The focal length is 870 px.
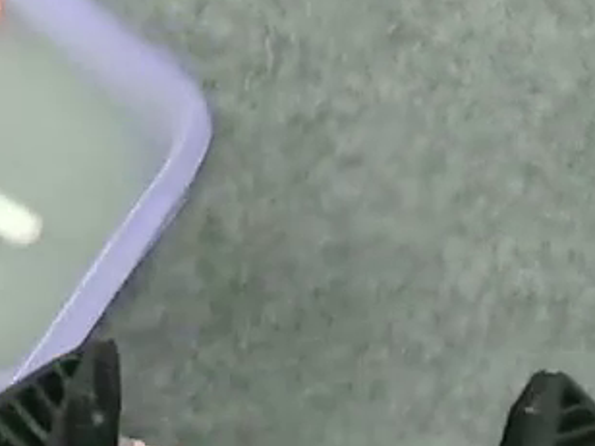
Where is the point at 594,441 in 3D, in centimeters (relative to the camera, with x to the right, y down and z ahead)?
(3.6, 2.6, 11.1)

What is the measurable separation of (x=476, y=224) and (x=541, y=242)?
0.102 feet

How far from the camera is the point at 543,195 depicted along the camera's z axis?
0.37 m

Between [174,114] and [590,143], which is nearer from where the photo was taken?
[174,114]

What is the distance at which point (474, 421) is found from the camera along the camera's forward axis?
1.056 ft

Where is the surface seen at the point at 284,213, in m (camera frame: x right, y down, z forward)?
(-0.004, -0.003, 0.311)

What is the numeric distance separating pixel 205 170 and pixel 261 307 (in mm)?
51

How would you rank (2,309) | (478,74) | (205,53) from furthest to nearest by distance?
(478,74)
(205,53)
(2,309)

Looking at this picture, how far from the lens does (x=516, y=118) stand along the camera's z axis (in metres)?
0.38

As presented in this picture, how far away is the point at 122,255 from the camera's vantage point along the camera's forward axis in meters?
0.28

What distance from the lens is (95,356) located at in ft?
0.41

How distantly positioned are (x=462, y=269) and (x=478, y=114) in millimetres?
68

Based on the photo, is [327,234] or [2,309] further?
[327,234]

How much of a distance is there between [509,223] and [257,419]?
136mm

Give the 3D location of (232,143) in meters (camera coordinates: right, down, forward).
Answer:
(-0.023, -0.028, 0.310)

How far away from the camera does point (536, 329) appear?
1.137ft

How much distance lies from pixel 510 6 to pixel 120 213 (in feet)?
0.68

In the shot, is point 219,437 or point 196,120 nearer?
point 219,437

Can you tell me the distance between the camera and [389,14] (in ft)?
1.19

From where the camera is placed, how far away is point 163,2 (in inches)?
12.39

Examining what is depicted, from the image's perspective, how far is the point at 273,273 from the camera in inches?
11.90

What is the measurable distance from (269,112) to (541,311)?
0.13 metres

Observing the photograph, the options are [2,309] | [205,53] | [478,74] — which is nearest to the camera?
[2,309]
